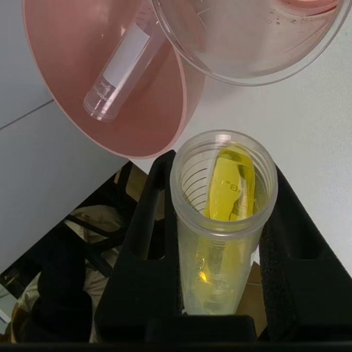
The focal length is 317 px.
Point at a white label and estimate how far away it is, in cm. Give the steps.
Location: (121, 68)
Endpoints: (110, 83), (141, 29)
Size in the image = sqrt((141 - 110)^2 + (83 - 29)^2) = 62 px
Actual size ≈ 4.8 cm
Depth = focal length * actual size / size in the image = 317 * 4.8 / 62 = 24.5 cm
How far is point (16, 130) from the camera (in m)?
0.407
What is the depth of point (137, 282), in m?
0.072
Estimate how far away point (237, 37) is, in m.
0.237
